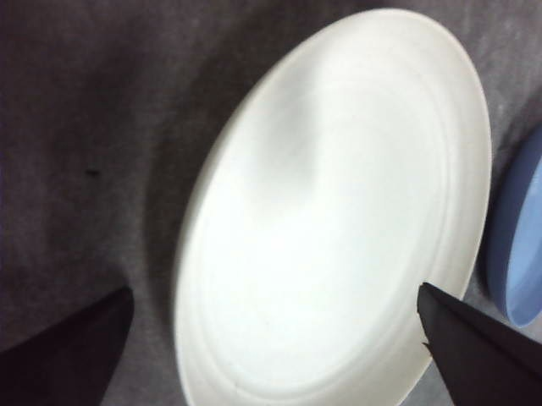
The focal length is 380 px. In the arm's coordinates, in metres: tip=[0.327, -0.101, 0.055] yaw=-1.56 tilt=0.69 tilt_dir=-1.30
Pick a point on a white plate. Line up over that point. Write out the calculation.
White plate: at (340, 198)
Going straight down, the gripper lands at: (224, 266)
Gap right in the picture ≈ 0.067 m
Gap up in the picture ≈ 0.018 m
Picture right, in the arm's axes = (cos(yaw), sin(yaw)) = (cos(-1.56), sin(-1.56)) = (0.011, -1.000)
Picture up, in the arm's axes = (-sin(yaw), cos(yaw)) = (1.000, 0.011)
Move = gap right · picture right + gap up · picture up = 0.067 · (0.011, -1.000) + 0.018 · (1.000, 0.011) = (0.019, -0.067) m
Target = tip + move = (0.327, -0.101) + (0.019, -0.067) = (0.346, -0.168) m
Length of the move = √(0.019² + (-0.067)²) = 0.070 m
Lined up to begin with (within 0.02 m)? 0.070 ≥ 0.02, so no
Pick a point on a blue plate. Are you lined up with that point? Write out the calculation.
Blue plate: at (511, 222)
Going straight down, the gripper lands at: (224, 266)
Gap right in the picture ≈ 0.233 m
Gap up in the picture ≈ -0.018 m, ignoring height (the point only appears above the landing spot because of the viewpoint)
Picture right, in the arm's axes = (cos(yaw), sin(yaw)) = (cos(-1.56), sin(-1.56)) = (0.011, -1.000)
Picture up, in the arm's axes = (-sin(yaw), cos(yaw)) = (1.000, 0.011)
Move = gap right · picture right + gap up · picture up = 0.233 · (0.011, -1.000) + (-0.018) · (1.000, 0.011) = (-0.015, -0.233) m
Target = tip + move = (0.327, -0.101) + (-0.015, -0.233) = (0.312, -0.334) m
Length of the move = √((-0.015)² + (-0.233)²) = 0.233 m
Lined up (within 0.02 m)? 0.233 ≥ 0.02, so no
